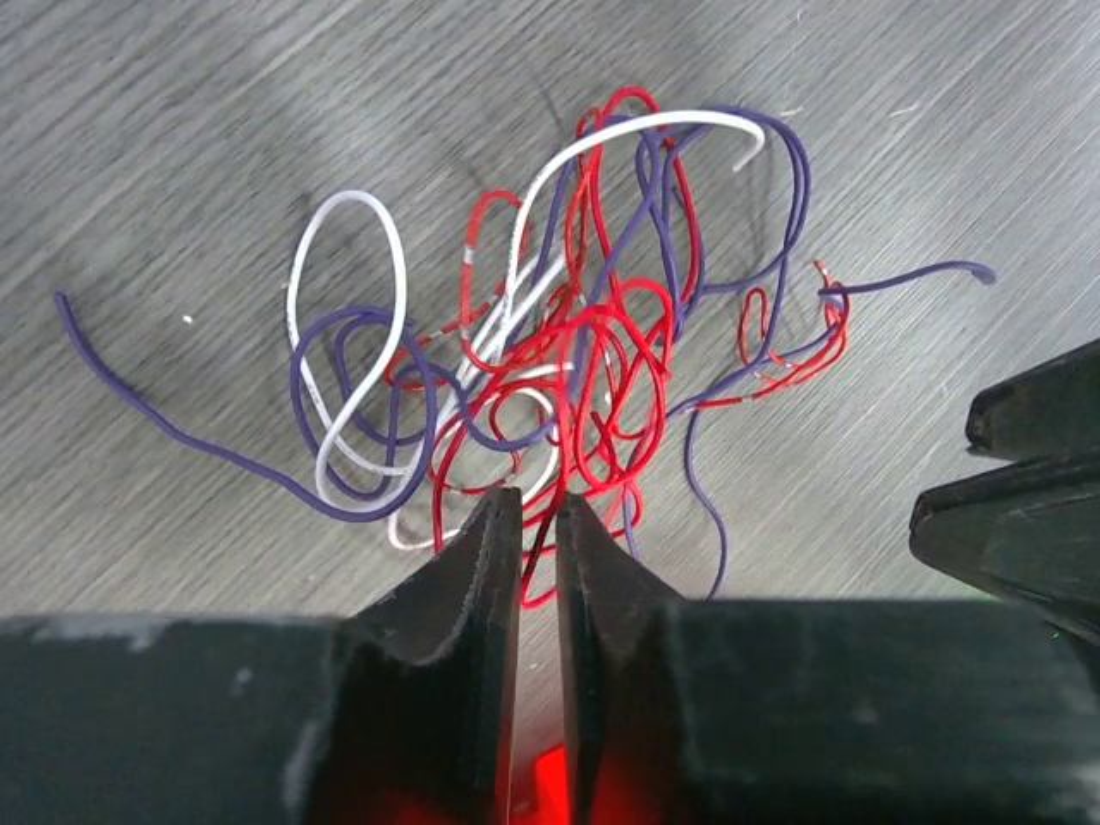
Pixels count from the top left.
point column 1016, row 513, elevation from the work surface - 10.6 cm.
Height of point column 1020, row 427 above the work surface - 8.6 cm.
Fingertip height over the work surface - 3.6 cm.
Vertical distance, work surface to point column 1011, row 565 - 10.7 cm.
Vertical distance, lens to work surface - 15.4 cm.
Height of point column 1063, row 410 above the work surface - 9.2 cm.
